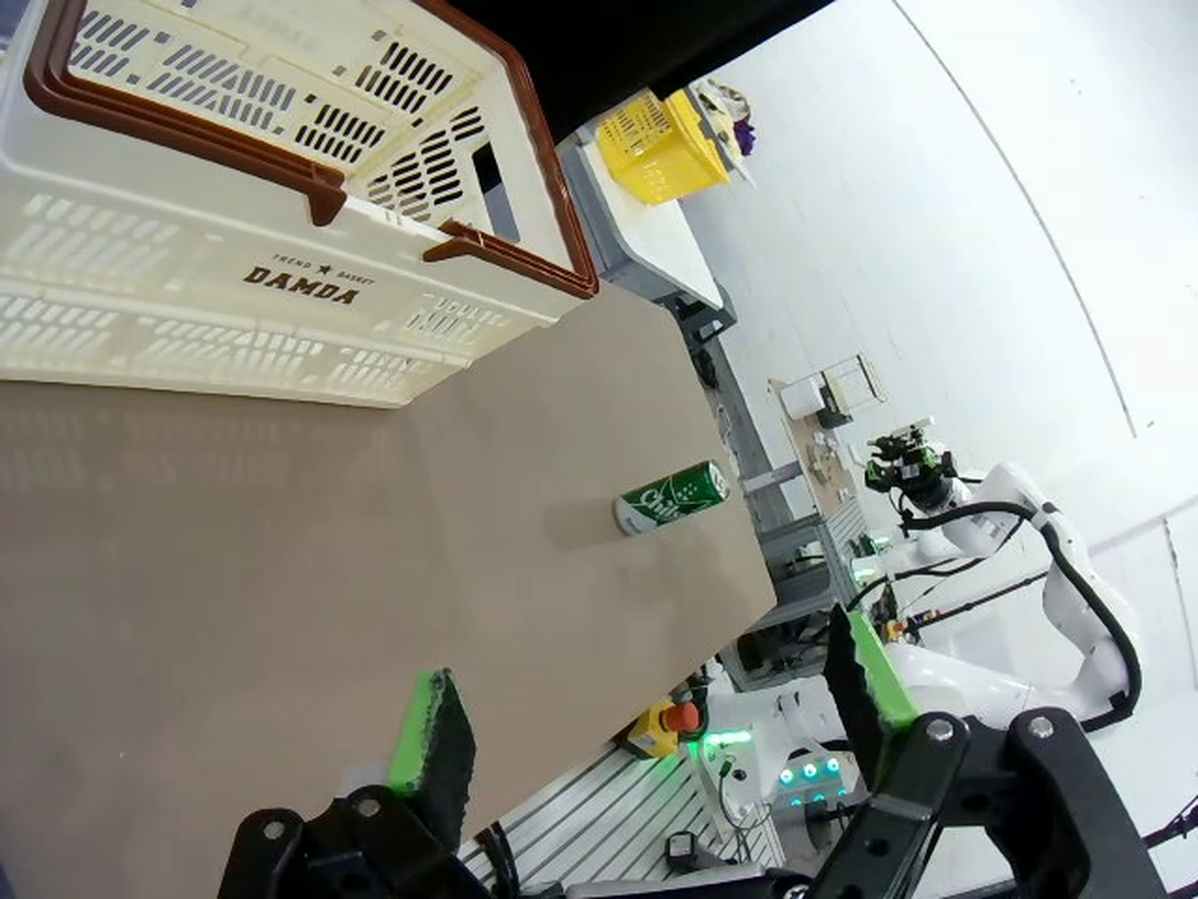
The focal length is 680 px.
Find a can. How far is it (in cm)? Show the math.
Location: (697, 487)
Endpoints: (617, 520), (723, 477)
Apparent size = sqrt((723 - 617)^2 + (520 - 477)^2) = 114 px
Physical size: about 14.0 cm
Depth = focal length * physical size / apparent size = 680 * 14.0 / 114 = 83.5 cm
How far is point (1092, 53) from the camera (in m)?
3.285
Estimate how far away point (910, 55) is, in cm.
394.0
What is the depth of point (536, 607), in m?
0.619
